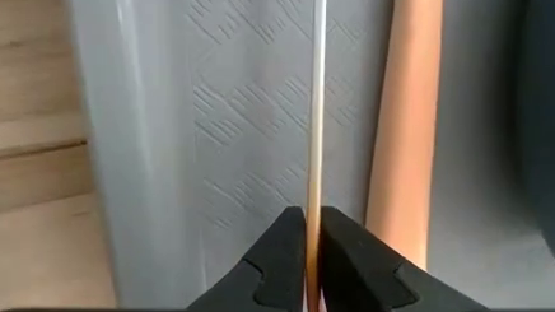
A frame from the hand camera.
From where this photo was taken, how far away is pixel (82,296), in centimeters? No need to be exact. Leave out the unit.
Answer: 11
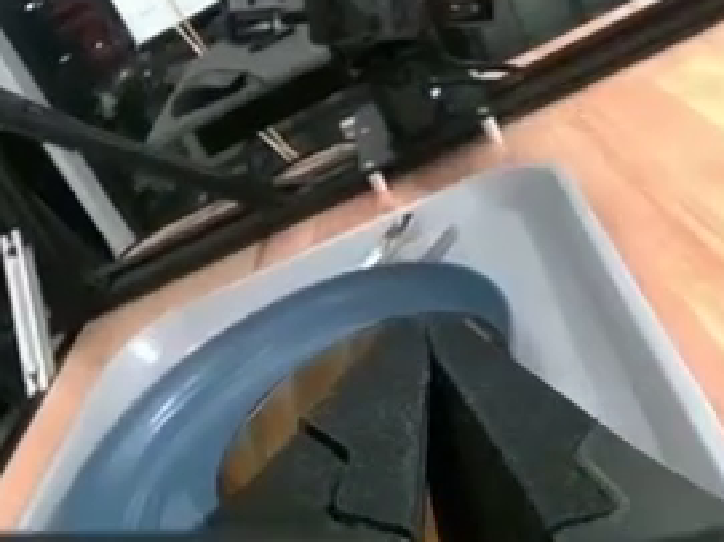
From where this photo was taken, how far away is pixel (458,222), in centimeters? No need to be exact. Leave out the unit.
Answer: 59
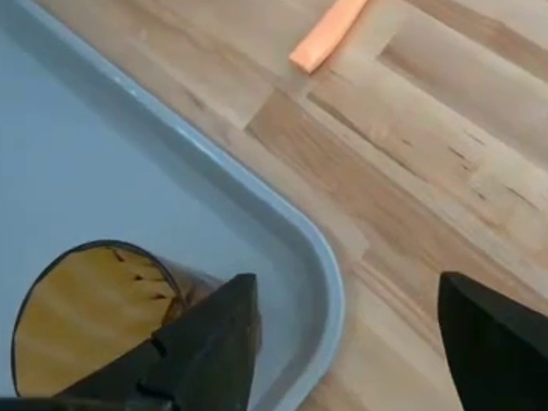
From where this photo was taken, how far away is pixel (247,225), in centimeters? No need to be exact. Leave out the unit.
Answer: 33
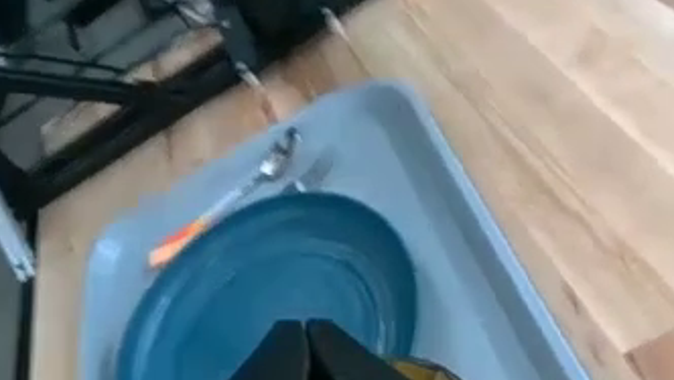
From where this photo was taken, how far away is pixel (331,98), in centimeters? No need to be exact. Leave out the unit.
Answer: 62
